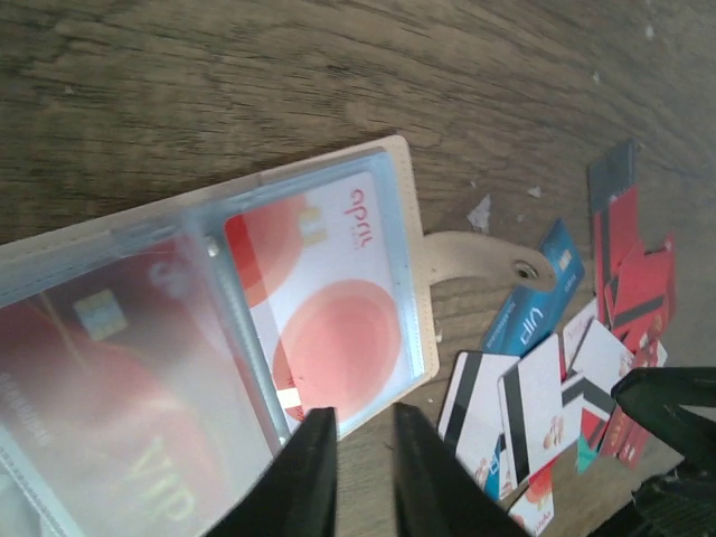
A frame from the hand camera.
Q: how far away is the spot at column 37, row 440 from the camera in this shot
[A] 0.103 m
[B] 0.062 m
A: [A] 0.103 m
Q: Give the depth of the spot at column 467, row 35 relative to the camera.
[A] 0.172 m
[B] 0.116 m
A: [A] 0.172 m
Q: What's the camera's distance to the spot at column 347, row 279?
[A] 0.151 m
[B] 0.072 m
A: [A] 0.151 m
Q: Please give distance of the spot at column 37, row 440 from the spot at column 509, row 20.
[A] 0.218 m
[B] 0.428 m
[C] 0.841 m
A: [A] 0.218 m
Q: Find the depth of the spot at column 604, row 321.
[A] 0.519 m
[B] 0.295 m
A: [B] 0.295 m
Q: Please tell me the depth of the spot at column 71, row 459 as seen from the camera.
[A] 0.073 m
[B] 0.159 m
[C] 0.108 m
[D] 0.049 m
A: [C] 0.108 m
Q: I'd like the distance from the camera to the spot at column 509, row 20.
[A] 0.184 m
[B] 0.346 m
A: [A] 0.184 m
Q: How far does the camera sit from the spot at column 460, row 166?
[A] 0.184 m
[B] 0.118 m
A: [A] 0.184 m
